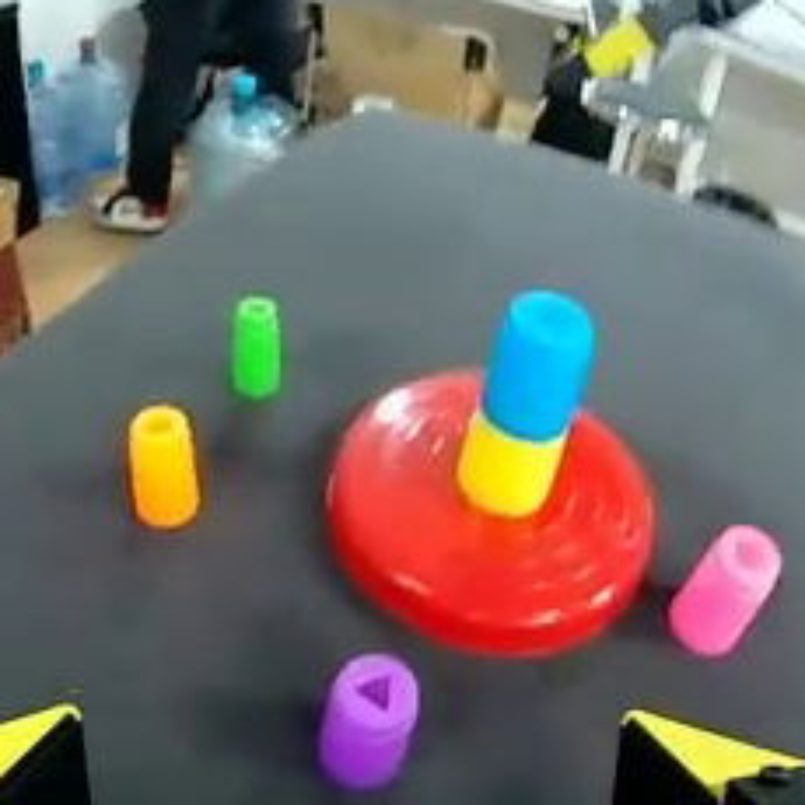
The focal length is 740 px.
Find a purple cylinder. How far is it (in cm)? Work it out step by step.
Location: (376, 694)
Edges: (328, 714), (410, 730)
Span in pixels = √((410 − 328)² + (730 − 714)²) = 84 px
Real span ≈ 3.0 cm
Depth = focal length × real span ÷ span in pixels = 740 × 3.0 ÷ 84 = 26.4 cm
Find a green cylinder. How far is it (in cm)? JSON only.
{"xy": [260, 316], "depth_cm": 42.7}
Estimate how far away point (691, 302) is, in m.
0.61
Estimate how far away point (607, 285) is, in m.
0.61
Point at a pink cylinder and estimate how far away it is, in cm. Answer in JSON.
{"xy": [740, 565], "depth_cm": 33.5}
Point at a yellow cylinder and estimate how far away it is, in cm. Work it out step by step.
Location: (509, 474)
Edges: (460, 456), (554, 482)
Span in pixels = √((554 − 460)² + (482 − 456)²) = 98 px
Real span ≈ 4.8 cm
Depth = focal length × real span ÷ span in pixels = 740 × 4.8 ÷ 98 = 36.2 cm
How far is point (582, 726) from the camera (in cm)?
31.0
